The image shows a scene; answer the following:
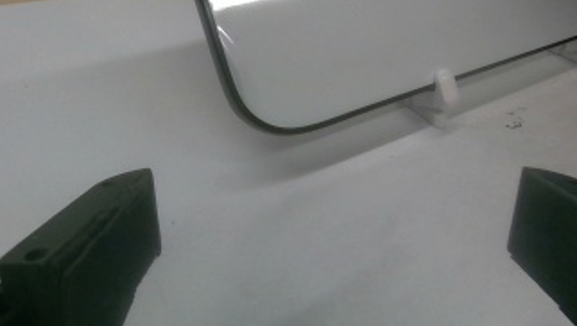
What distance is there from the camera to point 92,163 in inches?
8.20

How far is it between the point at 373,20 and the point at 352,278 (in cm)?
13.4

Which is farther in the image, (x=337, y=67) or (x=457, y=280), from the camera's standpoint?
(x=337, y=67)

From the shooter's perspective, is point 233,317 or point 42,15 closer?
point 233,317

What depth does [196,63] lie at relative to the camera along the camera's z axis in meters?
0.281

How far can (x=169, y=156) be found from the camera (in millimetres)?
215

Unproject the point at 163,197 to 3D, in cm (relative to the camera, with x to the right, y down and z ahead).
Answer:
(-6.2, 1.7, 19.5)

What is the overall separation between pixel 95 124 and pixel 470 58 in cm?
23.0

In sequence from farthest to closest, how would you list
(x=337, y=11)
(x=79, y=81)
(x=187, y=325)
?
(x=79, y=81) → (x=337, y=11) → (x=187, y=325)

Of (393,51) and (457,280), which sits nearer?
(457,280)

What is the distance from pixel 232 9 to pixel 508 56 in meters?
0.185

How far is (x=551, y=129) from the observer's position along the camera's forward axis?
0.805ft

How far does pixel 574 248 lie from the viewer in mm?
74

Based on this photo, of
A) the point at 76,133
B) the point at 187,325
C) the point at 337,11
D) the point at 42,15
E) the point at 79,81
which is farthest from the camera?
the point at 42,15

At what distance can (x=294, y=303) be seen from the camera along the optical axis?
15.9 cm

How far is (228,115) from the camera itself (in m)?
0.242

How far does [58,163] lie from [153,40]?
0.440 ft

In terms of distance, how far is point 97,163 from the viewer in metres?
0.208

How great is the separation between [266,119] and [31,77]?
181 millimetres

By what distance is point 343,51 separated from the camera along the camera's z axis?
0.654 feet

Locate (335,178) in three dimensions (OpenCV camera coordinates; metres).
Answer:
(0.026, 0.008, 0.209)

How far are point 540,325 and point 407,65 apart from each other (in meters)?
0.140

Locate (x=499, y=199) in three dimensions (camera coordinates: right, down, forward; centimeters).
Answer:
(11.1, 1.9, 20.2)
